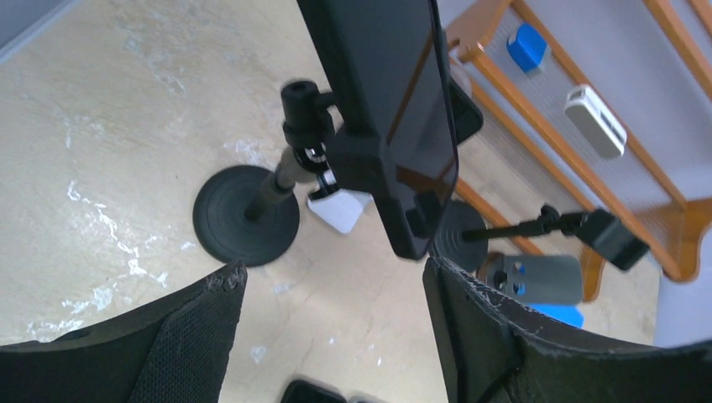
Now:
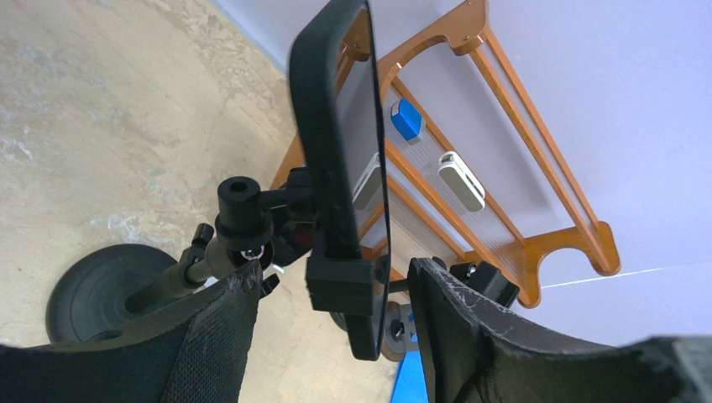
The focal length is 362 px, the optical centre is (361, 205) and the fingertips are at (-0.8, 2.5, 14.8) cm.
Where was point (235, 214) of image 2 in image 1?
[296, 113]
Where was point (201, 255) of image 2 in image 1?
[281, 163]
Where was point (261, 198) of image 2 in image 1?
[317, 99]
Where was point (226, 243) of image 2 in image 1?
[292, 142]
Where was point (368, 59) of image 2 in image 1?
out of view
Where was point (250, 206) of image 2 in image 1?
[307, 104]
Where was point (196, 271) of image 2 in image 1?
[283, 179]
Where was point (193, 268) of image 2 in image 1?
[280, 176]
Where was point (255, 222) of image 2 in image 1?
[313, 121]
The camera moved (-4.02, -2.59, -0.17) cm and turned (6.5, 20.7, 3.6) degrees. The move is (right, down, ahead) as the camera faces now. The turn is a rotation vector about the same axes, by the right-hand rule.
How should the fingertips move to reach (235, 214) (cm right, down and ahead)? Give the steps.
In image 1: (296, 113)
Lens distortion: small
Corrected for the turn = (296, 113) rotated by (-6.5, -20.7, -3.6) degrees = (143, 155)
Disparity in x = 143 − 235 = -92 px
Pixels from centre = 143 − 361 = -218 px
Depth = (focal length × move right − pixels from centre × move ahead) ÷ disparity = (362 × (-4.02) − (-218) × (-0.17)) ÷ (-92) = (-1455.24 − 37.06) ÷ (-92) = -1492.3 ÷ (-92) = 16.2 cm
Right of the camera = (x − centre x) × depth ÷ focal length = (235 − 361) × 16.2 ÷ 362 = -5.6 cm
Down from the camera = (y − centre y) × depth ÷ focal length = (214 − 205) × 16.2 ÷ 362 = 0.4 cm
Offset = (right, down, depth) − fingertips = (-5.6, 0.4, 16.2) − (-0.8, 2.5, 14.8) = (-4.8, -2.1, 1.4) cm
Between the fingers? no
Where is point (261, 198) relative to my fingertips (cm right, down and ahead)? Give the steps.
In image 1: (317, 99)
Lens distortion: small
Corrected for the turn = (317, 99) rotated by (-6.5, -20.7, -3.6) degrees = (169, 140)
Disparity in x = 169 − 261 = -92 px
Pixels from centre = 169 − 361 = -192 px
Depth = (focal length × move right − pixels from centre × move ahead) ÷ disparity = (362 × (-4.02) − (-192) × (-0.17)) ÷ (-92) = (-1455.24 − 32.64) ÷ (-92) = -1487.88 ÷ (-92) = 16.2 cm
Right of the camera = (x − centre x) × depth ÷ focal length = (261 − 361) × 16.2 ÷ 362 = -4.5 cm
Down from the camera = (y − centre y) × depth ÷ focal length = (198 − 205) × 16.2 ÷ 362 = -0.3 cm
Offset = (right, down, depth) − fingertips = (-4.5, -0.3, 16.2) − (-0.8, 2.5, 14.8) = (-3.7, -2.8, 1.4) cm
Between the fingers? no
